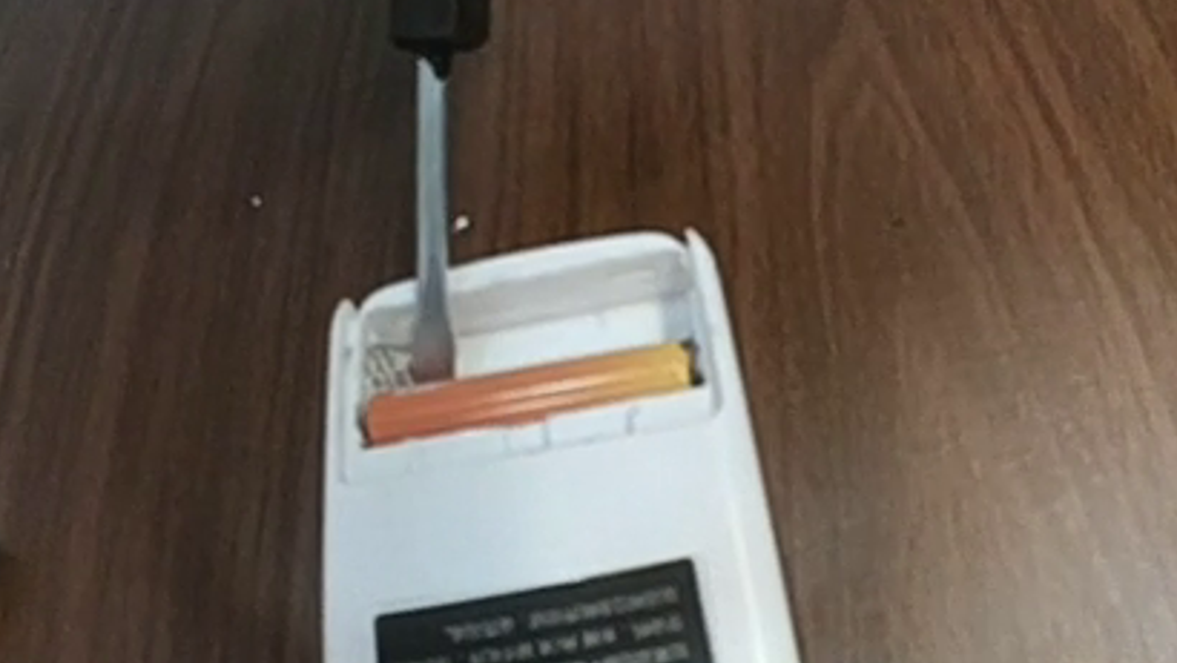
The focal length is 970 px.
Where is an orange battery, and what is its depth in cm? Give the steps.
Location: (535, 391)
Edges: (367, 423), (692, 366)
Apparent size = sqrt((692 - 367)^2 + (423 - 366)^2) = 330 px
True size: about 4.1 cm
Distance from the camera = focal length * true size / apparent size = 970 * 4.1 / 330 = 12.1 cm
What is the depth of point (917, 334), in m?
0.133
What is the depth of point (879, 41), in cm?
16.2
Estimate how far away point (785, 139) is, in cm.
15.4
